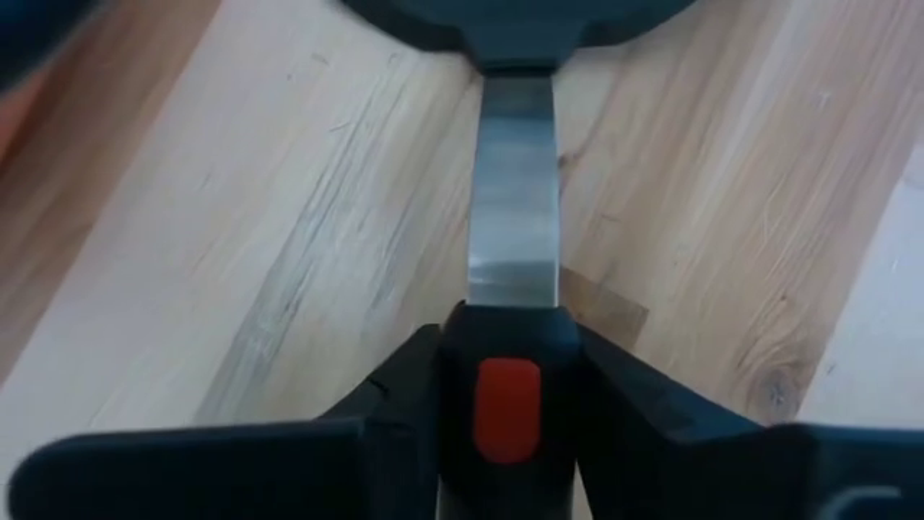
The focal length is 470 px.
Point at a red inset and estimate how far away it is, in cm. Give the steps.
Position in the image: (506, 412)
Endpoints: (505, 464), (509, 357)
Size in the image = √((509 - 505)² + (464 - 357)²) = 107 px
Physical size ≈ 1.9 cm
Depth = focal length × physical size / size in the image = 470 × 1.9 / 107 = 8.3 cm
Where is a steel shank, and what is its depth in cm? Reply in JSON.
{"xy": [513, 204], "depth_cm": 9.4}
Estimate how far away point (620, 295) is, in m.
0.112
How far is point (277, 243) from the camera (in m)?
0.109
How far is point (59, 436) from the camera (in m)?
0.105
